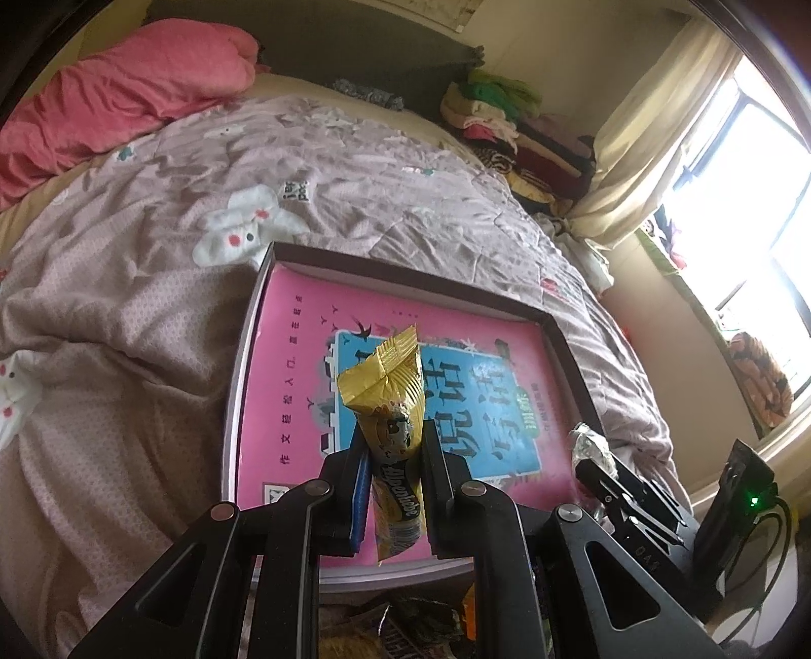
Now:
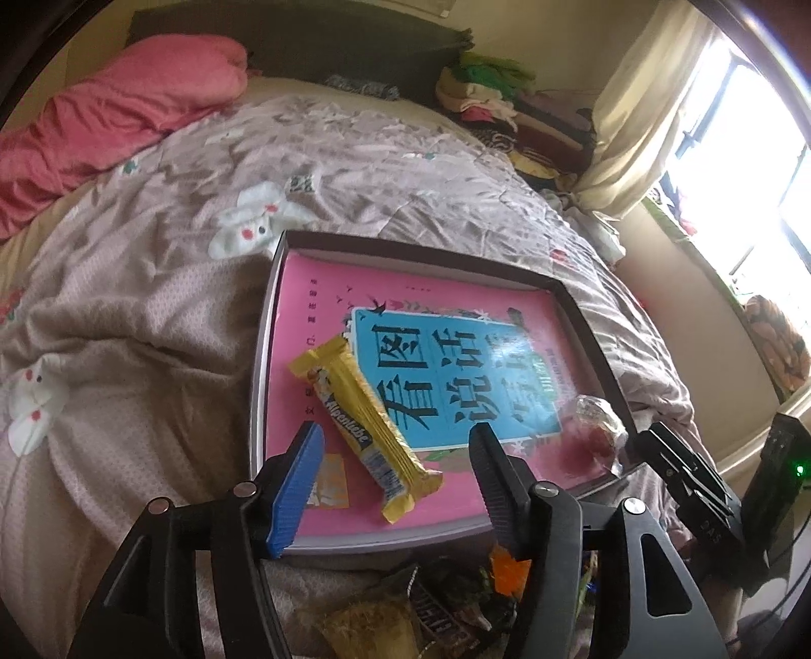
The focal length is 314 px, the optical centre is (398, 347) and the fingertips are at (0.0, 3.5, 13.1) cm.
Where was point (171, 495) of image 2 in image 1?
[140, 517]
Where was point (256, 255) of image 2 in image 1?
[241, 264]
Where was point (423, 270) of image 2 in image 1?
[412, 295]
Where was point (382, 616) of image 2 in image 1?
[351, 650]
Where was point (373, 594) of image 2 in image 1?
[343, 629]
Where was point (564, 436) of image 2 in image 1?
[543, 475]
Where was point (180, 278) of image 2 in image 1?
[160, 283]
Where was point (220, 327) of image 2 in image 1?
[197, 342]
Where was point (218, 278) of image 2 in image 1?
[199, 287]
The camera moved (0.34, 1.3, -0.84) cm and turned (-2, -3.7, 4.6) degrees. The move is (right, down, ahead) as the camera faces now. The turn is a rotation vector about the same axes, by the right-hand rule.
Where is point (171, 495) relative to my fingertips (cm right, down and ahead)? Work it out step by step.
Match in image 1: (140, 517)
Lens distortion: too large to triangulate
Estimated depth ≈ 11.1 cm
Right of the camera ≈ -11.2 cm
Down from the camera ≈ 7.3 cm
Offset = (right, down, depth) - fingertips = (-11.2, 7.3, 11.1) - (0.0, 3.5, 13.1) = (-11.2, 3.8, -2.0) cm
Between the fingers? no
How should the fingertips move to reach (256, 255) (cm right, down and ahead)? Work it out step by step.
Match in image 1: (241, 264)
Lens distortion: too large to triangulate
Estimated depth ≈ 22.8 cm
Right of the camera ≈ -11.6 cm
Down from the camera ≈ -7.5 cm
Offset = (right, down, depth) - fingertips = (-11.6, -7.5, 22.8) - (0.0, 3.5, 13.1) = (-11.6, -11.0, 9.7) cm
Between the fingers? no
